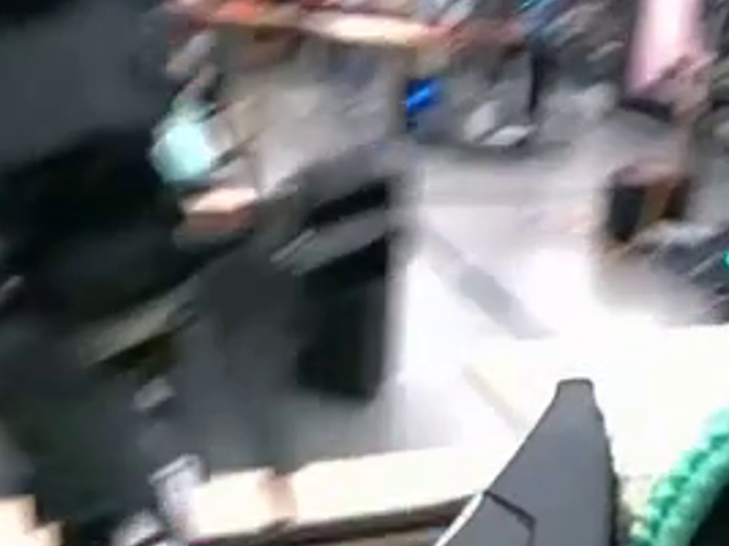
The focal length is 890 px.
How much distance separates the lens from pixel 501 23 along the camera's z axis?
17.196ft

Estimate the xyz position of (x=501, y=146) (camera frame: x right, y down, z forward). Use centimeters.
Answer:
(85.5, -78.1, 541.3)

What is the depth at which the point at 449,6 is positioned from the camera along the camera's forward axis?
17.407 ft

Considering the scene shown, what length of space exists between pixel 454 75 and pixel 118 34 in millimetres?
5276

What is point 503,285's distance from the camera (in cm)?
377.5

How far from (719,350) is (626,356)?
146 millimetres

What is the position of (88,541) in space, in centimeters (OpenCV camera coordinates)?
(-20.1, 20.1, 70.0)

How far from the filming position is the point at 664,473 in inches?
2.97

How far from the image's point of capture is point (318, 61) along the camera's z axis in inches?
216.10

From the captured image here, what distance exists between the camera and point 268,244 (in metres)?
0.29

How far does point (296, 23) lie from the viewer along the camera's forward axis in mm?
5391

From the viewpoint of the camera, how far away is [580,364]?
114.5 cm

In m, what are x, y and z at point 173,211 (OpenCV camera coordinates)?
(-0.060, -0.020, 0.301)

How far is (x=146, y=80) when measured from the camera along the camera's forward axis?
28.7cm

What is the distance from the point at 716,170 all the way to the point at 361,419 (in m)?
2.38
